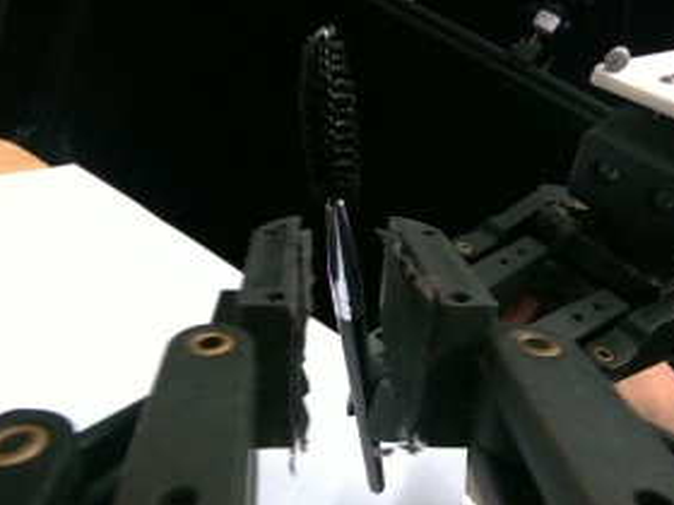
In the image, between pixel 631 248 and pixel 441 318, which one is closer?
pixel 441 318

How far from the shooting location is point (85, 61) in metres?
1.29

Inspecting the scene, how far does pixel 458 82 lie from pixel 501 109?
9.9cm

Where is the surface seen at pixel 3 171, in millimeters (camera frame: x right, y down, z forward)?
(-343, -83, 509)

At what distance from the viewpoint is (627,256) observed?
0.18 metres

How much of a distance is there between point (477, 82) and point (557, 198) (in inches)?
35.99

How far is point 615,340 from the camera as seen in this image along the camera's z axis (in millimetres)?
159

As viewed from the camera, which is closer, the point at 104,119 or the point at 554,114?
the point at 554,114

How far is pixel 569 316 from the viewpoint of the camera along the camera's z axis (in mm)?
164

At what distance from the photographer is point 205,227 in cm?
131.3

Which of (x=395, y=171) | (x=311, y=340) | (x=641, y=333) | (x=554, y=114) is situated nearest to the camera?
(x=641, y=333)

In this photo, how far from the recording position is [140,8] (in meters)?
1.22

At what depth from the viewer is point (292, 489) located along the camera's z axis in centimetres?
33.7

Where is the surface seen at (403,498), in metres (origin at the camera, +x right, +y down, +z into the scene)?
(0.047, 0.180, 0.386)

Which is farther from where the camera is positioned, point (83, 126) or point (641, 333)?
point (83, 126)

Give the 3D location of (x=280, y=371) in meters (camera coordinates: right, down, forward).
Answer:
(-0.009, 0.018, 0.077)

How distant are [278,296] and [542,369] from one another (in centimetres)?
3.7

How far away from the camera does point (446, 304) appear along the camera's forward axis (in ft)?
0.25

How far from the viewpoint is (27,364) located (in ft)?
1.01

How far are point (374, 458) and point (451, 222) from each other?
3.334 feet

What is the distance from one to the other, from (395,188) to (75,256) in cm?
81.1

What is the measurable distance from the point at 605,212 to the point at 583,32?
1.08 metres

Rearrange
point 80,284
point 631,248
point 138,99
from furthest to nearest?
point 138,99 > point 80,284 > point 631,248
